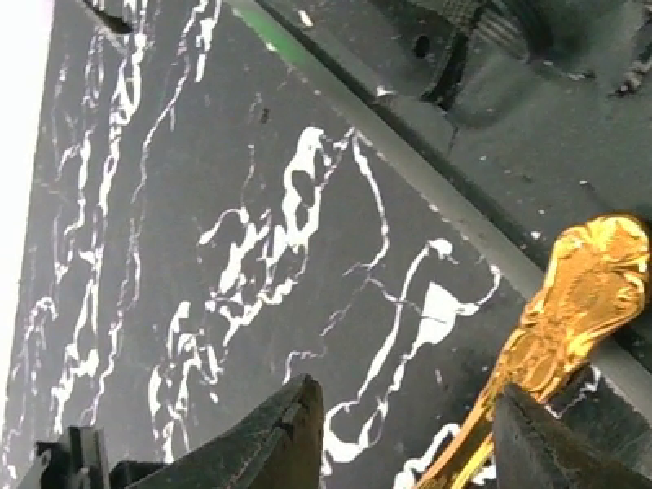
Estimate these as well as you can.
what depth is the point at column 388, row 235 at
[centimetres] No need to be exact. Somewhere near 22 centimetres.
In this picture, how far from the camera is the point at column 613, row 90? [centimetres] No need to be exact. I'd estimate 16 centimetres.
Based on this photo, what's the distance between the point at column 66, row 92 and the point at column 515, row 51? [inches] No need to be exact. It's about 14 inches.
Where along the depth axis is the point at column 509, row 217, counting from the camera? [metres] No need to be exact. It's about 0.19 metres away.
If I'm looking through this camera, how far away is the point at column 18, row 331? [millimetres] It's 568 millimetres away.
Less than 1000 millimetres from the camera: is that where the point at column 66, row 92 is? yes
